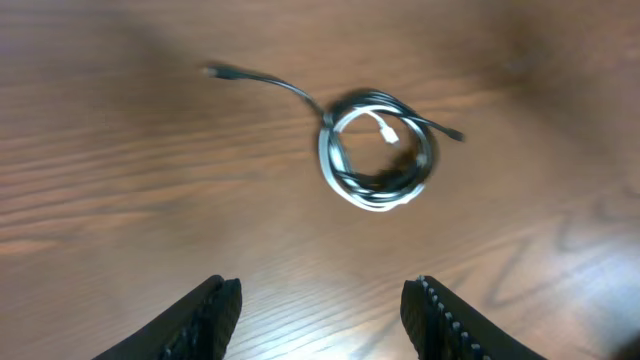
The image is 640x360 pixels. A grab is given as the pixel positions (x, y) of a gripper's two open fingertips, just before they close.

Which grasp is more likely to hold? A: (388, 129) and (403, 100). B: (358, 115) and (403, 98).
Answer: A

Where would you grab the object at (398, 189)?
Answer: [[383, 133], [403, 93]]

